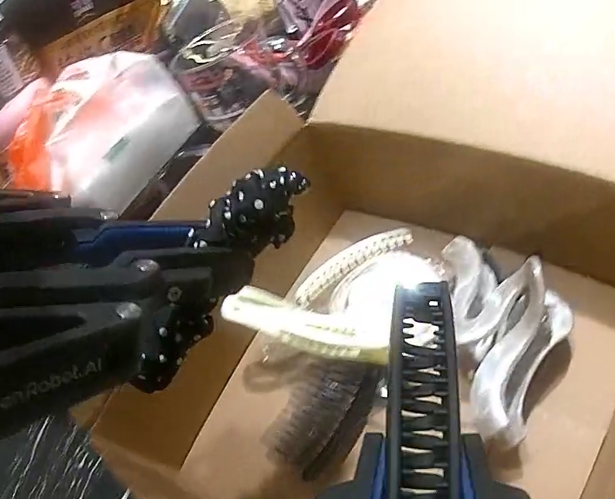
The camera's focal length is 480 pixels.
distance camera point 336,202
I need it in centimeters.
Point 336,202 sits about 36.4cm away.
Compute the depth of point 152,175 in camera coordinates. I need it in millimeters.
Estimated at 295mm.
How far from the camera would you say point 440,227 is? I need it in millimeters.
Approximately 320mm.
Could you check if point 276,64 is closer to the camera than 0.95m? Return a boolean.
True
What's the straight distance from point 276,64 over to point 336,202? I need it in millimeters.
About 186mm.
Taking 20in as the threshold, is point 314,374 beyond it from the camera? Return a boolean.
False
